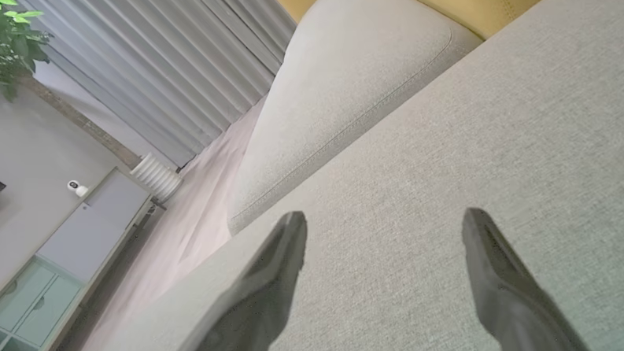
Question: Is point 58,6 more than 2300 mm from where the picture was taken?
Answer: Yes.

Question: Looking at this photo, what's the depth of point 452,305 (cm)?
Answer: Close to 18.1 cm.

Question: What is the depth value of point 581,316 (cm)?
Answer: The depth is 13.5 cm.

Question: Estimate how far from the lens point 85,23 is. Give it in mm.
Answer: Close to 3805 mm.

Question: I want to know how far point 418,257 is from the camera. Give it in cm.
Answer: The camera is 21.9 cm from point 418,257.

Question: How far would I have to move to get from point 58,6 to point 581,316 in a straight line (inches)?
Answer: That's roughly 178.3 in.

